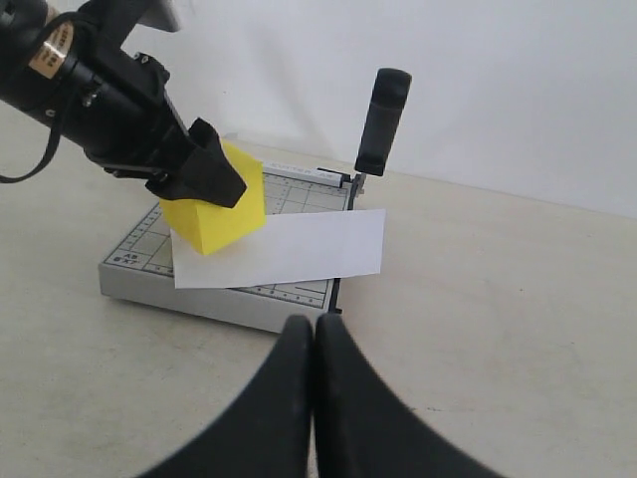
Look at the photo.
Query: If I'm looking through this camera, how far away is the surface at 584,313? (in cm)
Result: 46.4
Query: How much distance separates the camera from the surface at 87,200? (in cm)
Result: 51.6
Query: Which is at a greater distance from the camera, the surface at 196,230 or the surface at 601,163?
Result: surface at 601,163
